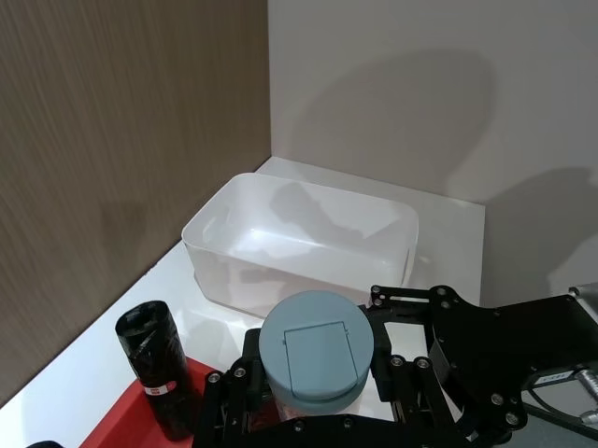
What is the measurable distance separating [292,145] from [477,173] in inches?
15.90

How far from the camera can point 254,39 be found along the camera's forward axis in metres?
0.703

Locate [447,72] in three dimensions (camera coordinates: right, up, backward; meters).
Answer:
(0.261, 0.262, -0.653)

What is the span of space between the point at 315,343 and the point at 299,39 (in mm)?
698

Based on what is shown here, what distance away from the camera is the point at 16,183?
0.369m

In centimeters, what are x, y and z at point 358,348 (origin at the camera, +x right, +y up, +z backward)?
(2.5, -5.7, -16.1)

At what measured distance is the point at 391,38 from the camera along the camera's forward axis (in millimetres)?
659

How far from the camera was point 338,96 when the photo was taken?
0.757m

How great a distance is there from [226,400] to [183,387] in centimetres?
24.1

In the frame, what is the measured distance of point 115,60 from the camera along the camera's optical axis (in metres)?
0.436

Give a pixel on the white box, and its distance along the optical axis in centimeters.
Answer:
(225, 271), 47.7 centimeters

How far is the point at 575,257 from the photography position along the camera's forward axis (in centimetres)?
74.3

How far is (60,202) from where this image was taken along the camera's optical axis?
1.373ft

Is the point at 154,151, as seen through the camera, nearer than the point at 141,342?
No

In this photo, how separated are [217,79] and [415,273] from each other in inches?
18.37

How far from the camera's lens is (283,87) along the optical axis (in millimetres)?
795

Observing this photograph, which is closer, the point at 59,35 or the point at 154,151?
the point at 59,35

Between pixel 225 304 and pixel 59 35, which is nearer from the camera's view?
pixel 59 35
